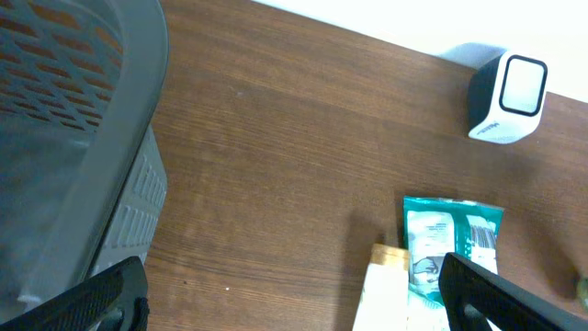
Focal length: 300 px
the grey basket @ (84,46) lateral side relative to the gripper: left
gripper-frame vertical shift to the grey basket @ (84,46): up by 5.7 cm
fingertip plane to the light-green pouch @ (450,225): 26.5 cm
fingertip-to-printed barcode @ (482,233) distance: 40.8 cm
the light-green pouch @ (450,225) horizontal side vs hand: right
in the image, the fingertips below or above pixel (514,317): above
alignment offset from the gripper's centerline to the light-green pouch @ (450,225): right by 21.6 cm, then down by 18.4 cm
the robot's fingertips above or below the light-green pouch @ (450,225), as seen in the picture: below
